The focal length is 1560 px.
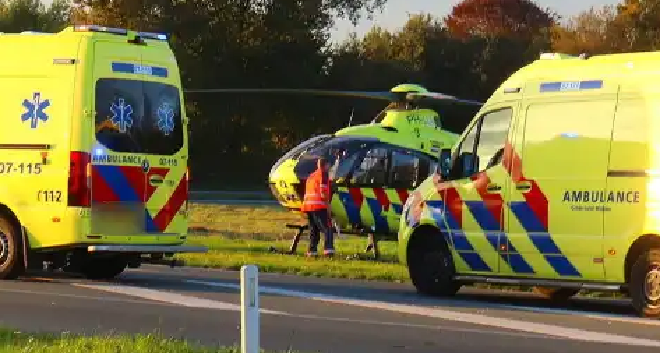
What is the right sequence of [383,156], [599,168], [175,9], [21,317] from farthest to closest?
[175,9]
[383,156]
[599,168]
[21,317]

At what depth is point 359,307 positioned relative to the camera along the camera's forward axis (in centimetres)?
1509

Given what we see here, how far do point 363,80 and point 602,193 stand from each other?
51.3m

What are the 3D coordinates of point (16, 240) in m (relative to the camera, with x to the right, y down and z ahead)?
(-3.44, 0.70, 17.00)

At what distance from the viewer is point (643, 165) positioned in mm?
15231

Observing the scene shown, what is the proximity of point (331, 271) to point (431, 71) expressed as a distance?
162 ft

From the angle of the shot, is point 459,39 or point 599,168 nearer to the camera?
point 599,168

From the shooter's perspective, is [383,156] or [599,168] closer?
[599,168]

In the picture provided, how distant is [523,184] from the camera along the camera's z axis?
54.5ft

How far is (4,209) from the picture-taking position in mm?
17163

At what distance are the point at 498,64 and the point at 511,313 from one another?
54.3 m

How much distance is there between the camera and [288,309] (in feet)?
47.9

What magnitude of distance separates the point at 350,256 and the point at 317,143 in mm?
5676

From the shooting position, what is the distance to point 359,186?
91.5 feet

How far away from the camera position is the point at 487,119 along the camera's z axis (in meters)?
17.3

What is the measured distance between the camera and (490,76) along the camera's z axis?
68.6 metres

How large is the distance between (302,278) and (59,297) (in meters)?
4.83

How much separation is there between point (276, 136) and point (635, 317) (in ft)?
160

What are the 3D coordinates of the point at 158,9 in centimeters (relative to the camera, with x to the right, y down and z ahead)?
(-671, -654, 6078)

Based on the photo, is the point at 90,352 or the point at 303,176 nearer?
the point at 90,352

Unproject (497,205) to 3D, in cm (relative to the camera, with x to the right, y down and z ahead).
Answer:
(182, 32, 1695)

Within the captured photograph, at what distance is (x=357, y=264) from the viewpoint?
22084 mm

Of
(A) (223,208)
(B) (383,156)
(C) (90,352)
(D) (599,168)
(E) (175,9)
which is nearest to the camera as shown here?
(C) (90,352)
